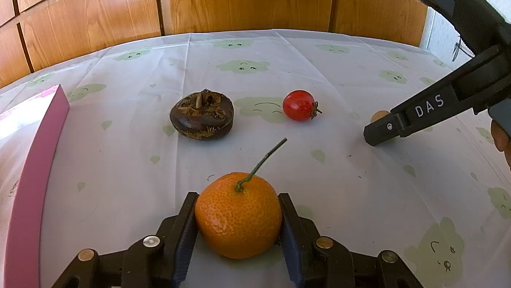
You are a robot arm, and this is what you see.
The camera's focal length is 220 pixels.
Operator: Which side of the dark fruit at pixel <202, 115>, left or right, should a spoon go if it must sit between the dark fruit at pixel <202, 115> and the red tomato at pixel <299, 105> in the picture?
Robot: right
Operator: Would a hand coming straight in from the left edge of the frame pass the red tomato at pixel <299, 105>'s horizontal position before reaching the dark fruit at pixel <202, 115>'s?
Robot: no
